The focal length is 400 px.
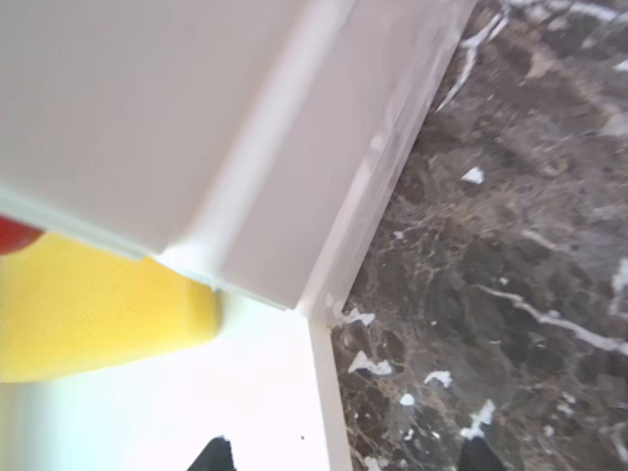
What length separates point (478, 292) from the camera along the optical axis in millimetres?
201

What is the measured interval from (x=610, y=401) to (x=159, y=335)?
0.696 feet

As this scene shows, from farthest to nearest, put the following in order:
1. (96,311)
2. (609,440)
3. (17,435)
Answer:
1. (17,435)
2. (96,311)
3. (609,440)

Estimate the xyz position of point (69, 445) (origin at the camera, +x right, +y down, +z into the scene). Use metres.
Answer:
(-0.130, 0.105, 0.227)

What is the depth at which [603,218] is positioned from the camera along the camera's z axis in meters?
0.196

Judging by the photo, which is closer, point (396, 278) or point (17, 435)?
point (396, 278)

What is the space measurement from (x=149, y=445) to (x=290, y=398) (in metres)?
0.078

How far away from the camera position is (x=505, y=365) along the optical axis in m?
0.190

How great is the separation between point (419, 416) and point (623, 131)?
17.7 cm

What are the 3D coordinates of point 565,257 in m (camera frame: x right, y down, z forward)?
(0.128, 0.011, 0.195)

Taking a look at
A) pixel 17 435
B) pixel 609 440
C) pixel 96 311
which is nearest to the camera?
pixel 609 440

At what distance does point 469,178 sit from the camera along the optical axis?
0.217 meters

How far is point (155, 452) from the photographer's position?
215mm

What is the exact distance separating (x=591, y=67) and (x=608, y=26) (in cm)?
2.8

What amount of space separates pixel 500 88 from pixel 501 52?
0.023 m

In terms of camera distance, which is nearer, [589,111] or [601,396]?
[601,396]

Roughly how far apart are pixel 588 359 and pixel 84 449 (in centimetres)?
25.9

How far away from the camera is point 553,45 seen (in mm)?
227

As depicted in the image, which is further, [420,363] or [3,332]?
[3,332]

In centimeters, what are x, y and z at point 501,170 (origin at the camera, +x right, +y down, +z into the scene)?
(10.4, -3.3, 21.5)

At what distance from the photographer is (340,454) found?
185 mm

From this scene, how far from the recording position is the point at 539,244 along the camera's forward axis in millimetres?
200

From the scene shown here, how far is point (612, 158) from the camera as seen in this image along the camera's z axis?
20.3cm
